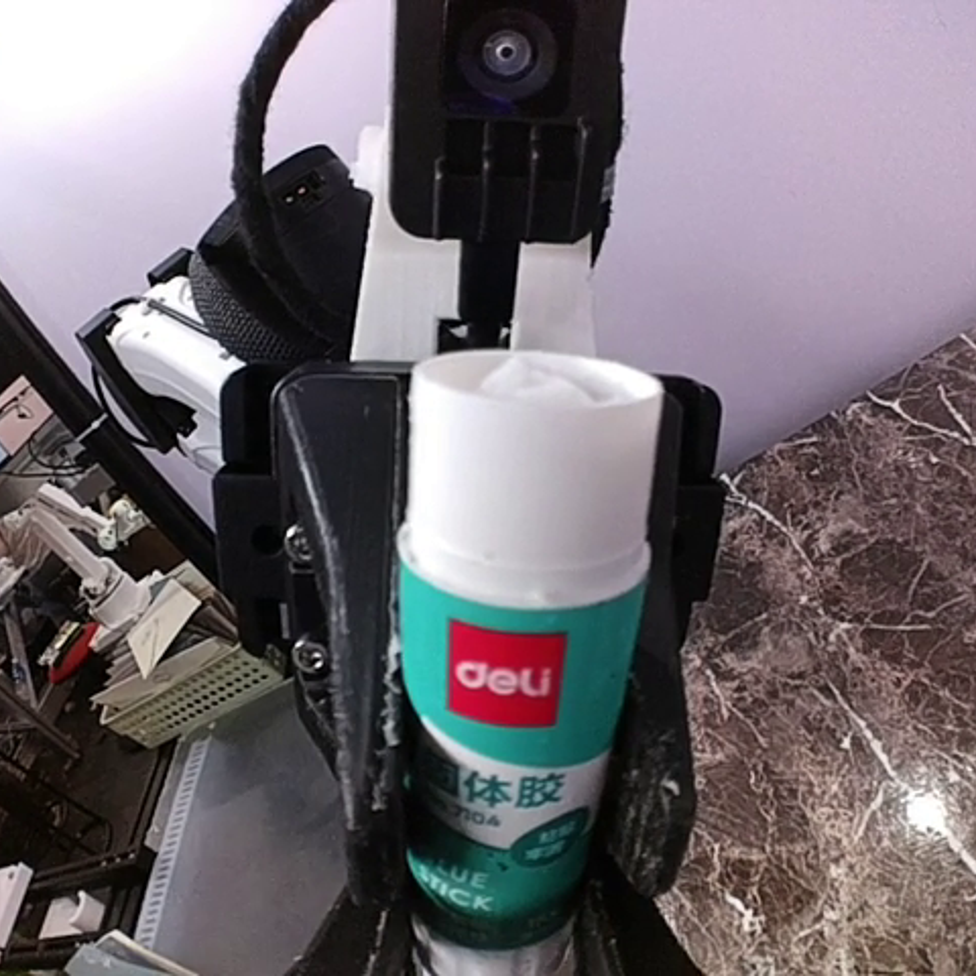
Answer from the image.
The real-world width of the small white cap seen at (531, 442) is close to 2.0 cm.
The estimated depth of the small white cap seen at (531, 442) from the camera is 5.3 cm.
